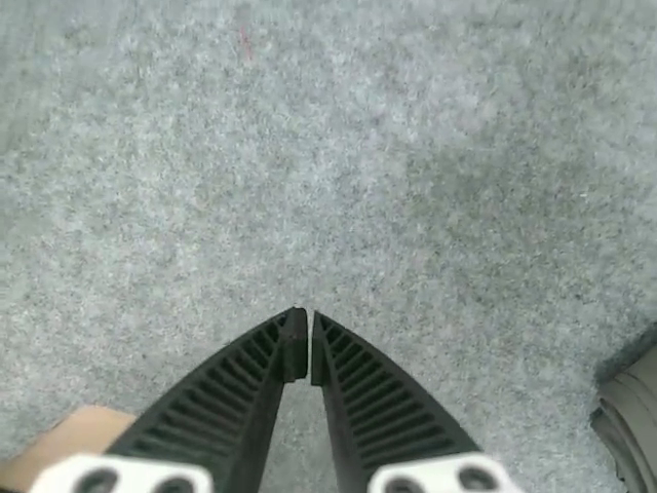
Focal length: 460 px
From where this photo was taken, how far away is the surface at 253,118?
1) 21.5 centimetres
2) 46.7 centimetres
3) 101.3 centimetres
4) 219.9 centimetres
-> 1
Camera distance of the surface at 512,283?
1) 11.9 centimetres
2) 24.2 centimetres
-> 2
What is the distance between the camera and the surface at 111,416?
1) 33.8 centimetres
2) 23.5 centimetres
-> 2
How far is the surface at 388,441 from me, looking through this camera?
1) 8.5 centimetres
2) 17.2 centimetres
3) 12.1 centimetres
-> 1
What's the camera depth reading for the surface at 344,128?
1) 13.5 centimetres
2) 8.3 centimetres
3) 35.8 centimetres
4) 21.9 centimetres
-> 4
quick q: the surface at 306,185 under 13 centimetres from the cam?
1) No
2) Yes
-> 1
